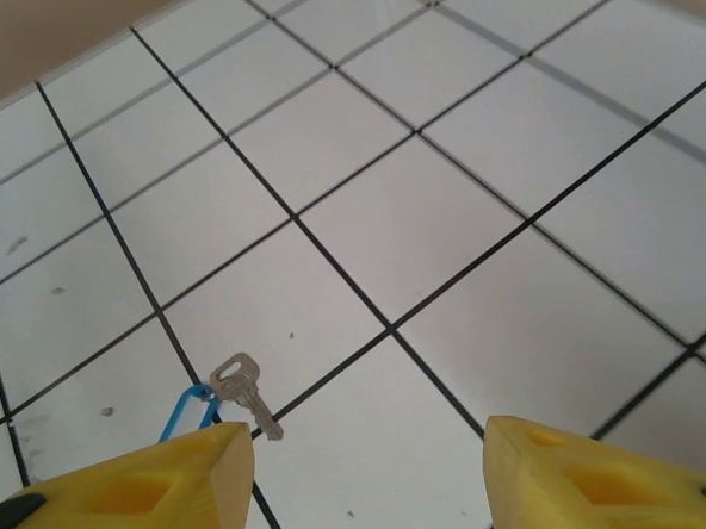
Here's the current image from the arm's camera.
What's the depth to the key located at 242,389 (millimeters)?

247mm.

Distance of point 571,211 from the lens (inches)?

10.4in.

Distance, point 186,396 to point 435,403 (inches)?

5.2in.

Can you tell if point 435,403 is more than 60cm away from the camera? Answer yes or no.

No.

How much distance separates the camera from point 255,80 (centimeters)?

37.6cm.

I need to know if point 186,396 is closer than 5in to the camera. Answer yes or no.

No.

